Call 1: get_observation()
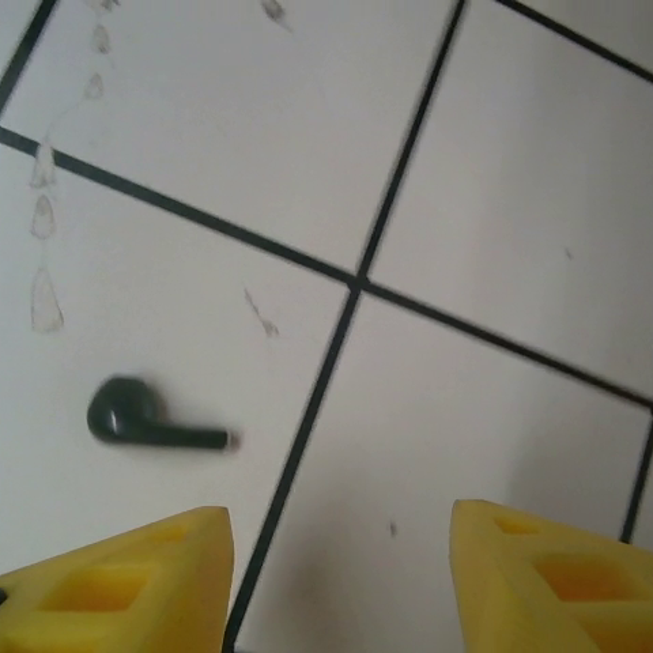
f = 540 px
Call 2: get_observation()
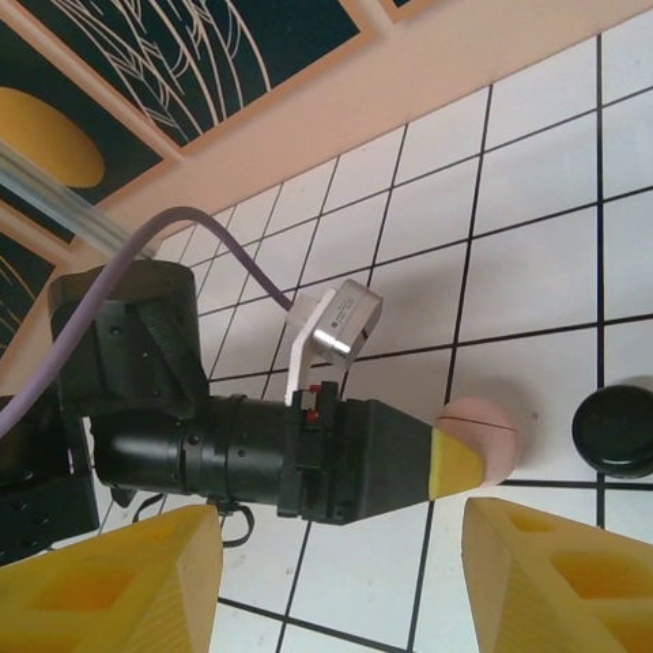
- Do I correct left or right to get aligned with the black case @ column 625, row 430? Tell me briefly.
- It's right for the black case @ column 625, row 430.
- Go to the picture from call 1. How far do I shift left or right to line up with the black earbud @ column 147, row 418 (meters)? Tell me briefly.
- Just about 0.044 metres left.
